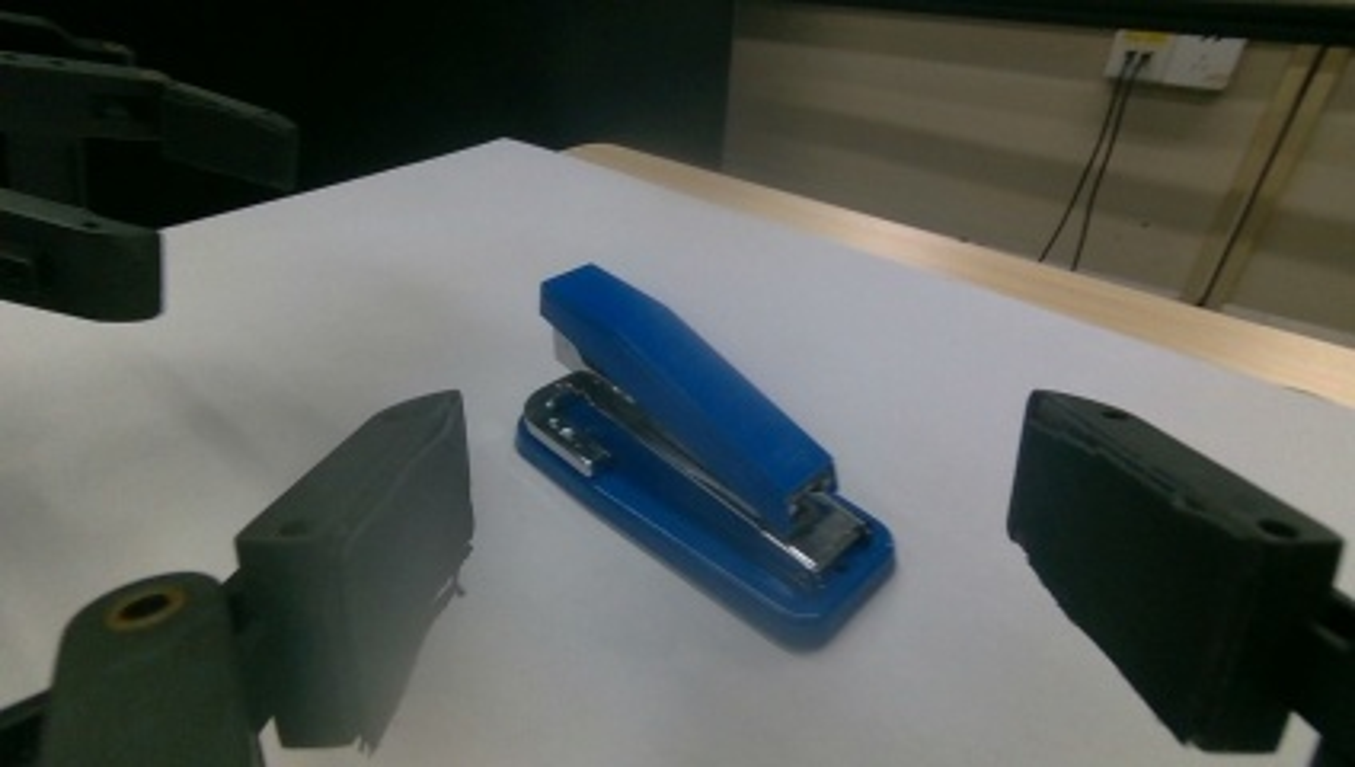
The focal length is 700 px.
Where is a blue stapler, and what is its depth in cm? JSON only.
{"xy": [659, 439], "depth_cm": 21.6}
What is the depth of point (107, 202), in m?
0.627
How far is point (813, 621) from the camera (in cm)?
17.9
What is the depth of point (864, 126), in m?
1.444
